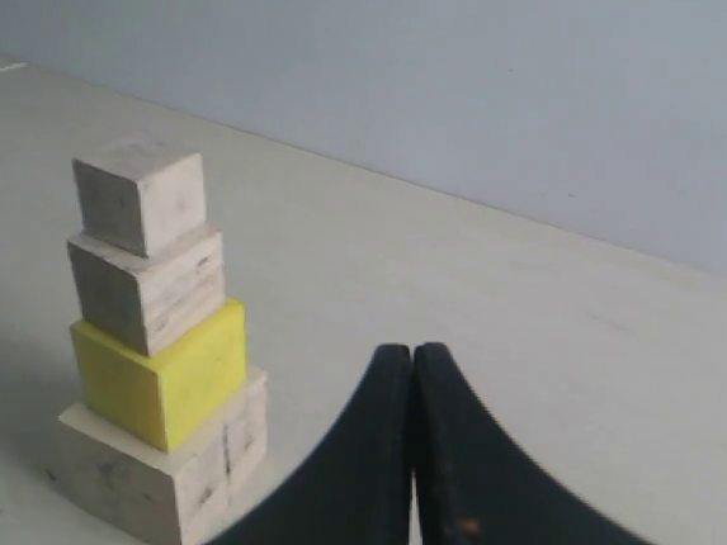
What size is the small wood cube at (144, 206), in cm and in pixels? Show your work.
Real span ~ 5.8 cm
Opposite edges: (131, 136), (154, 255)
Apparent span = sqrt((154 - 131)**2 + (255 - 136)**2) = 121 px
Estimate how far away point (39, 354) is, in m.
0.467
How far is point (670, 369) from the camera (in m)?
0.531
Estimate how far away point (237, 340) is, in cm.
34.6
